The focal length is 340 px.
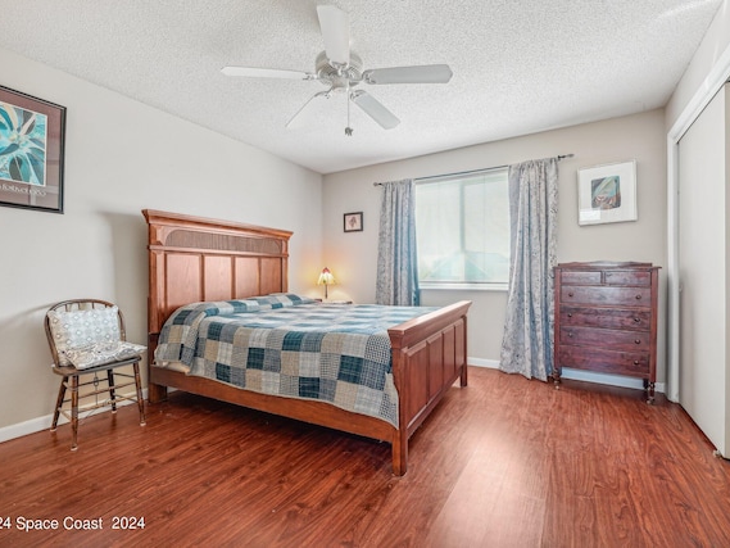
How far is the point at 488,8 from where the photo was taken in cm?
192

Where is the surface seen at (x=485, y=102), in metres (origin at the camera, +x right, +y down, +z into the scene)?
(1.06, -1.51, 2.98)

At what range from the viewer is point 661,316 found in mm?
3019

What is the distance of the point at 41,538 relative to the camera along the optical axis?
147 centimetres

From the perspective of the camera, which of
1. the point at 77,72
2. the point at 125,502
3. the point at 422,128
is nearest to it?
the point at 125,502

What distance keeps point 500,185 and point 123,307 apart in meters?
3.97

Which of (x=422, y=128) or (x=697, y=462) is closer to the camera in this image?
(x=697, y=462)

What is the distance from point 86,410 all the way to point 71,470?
506 mm

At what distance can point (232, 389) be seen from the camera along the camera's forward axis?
2.50 meters

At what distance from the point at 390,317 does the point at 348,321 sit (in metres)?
0.38

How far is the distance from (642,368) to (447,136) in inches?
113

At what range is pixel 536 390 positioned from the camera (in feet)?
10.3

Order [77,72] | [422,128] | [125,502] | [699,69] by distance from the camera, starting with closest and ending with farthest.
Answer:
[125,502] < [699,69] < [77,72] < [422,128]

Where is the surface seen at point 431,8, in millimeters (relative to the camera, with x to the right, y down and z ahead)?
(383, -1510, 1937)

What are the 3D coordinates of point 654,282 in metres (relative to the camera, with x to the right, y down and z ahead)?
(2.39, 0.07, 2.75)

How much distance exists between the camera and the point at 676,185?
9.21 feet

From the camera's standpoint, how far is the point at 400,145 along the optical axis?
13.2 ft

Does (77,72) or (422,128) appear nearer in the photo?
(77,72)

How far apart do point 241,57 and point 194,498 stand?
107 inches

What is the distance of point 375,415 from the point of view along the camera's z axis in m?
1.90

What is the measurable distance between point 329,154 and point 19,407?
366 centimetres

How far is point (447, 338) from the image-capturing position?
2733 mm

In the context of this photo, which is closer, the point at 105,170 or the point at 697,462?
the point at 697,462
